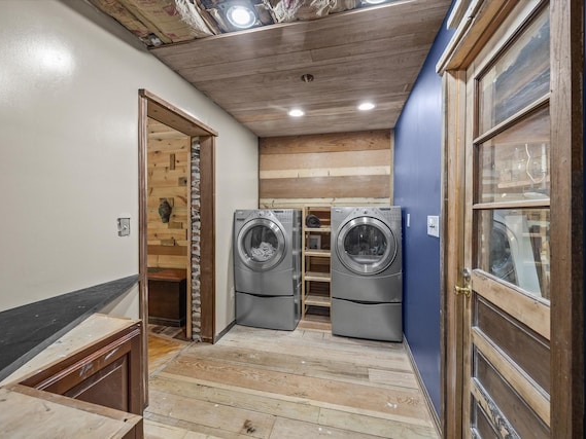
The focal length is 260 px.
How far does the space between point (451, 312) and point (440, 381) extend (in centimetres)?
44

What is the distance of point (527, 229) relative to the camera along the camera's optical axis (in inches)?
36.0

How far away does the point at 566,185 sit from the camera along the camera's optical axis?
2.04 feet

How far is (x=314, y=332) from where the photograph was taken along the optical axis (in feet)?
9.27

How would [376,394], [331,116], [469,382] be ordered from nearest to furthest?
[469,382]
[376,394]
[331,116]

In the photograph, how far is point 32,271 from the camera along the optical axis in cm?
104

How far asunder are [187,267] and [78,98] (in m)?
1.68

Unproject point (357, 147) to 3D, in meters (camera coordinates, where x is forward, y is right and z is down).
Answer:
(3.34, 0.82, -0.92)

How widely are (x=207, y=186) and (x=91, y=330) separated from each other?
1604mm

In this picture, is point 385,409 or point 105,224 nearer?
point 105,224

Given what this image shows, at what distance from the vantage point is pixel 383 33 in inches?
59.0

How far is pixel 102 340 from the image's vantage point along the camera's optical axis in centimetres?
101

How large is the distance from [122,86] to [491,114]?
190cm

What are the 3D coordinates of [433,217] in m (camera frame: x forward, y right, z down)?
(1.63, 0.86, -0.01)

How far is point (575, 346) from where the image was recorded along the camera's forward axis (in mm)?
603

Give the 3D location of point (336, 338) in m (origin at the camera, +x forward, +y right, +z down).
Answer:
(2.69, 0.44, 1.24)

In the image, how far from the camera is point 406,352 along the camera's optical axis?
242 cm

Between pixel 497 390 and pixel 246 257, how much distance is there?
2.25m

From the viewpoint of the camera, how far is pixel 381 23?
1.42 metres

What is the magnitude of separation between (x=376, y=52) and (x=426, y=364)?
210cm

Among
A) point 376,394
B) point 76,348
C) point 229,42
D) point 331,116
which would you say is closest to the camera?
point 76,348

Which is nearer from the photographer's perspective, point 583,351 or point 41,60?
point 583,351

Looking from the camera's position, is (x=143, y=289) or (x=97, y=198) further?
(x=143, y=289)
